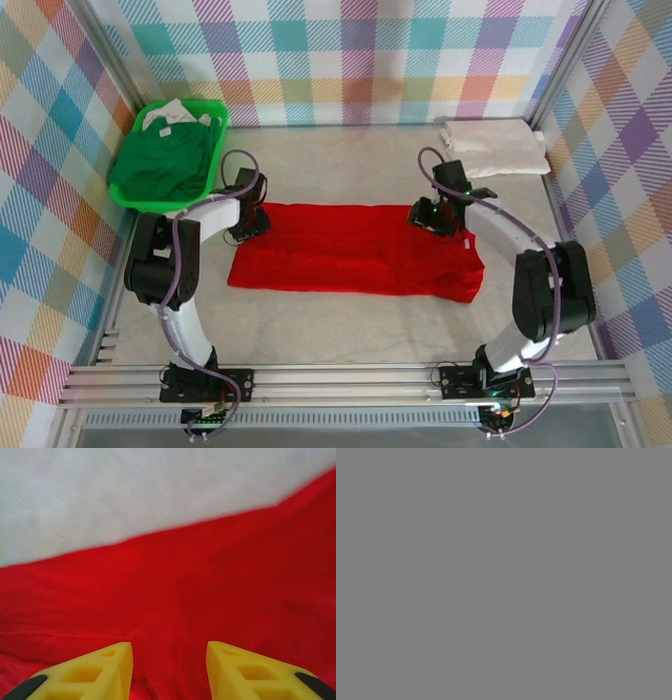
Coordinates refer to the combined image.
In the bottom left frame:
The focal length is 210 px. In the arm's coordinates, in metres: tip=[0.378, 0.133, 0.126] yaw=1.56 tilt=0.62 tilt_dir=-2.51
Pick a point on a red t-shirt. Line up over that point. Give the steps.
Red t-shirt: at (173, 605)
Going straight down, the gripper lands at: (213, 615)
Offset right in the picture ≈ -0.037 m
Offset up in the picture ≈ 0.008 m
Picture right, in the arm's axes = (cos(yaw), sin(yaw)) = (cos(1.56), sin(1.56)) = (0.011, 1.000)
Picture up, in the arm's axes = (-sin(yaw), cos(yaw)) = (-1.000, 0.011)
Move = offset right × picture right + offset up × picture up = -0.037 × (0.011, 1.000) + 0.008 × (-1.000, 0.011) = (-0.008, -0.037) m
Goal = tip + move = (0.378, 0.133) + (-0.008, -0.037) = (0.370, 0.096) m
Distance to move = √((-0.008)² + (-0.037)²) = 0.038 m
Lined up before the move (within 0.02 m)? 0.038 ≥ 0.02, so no
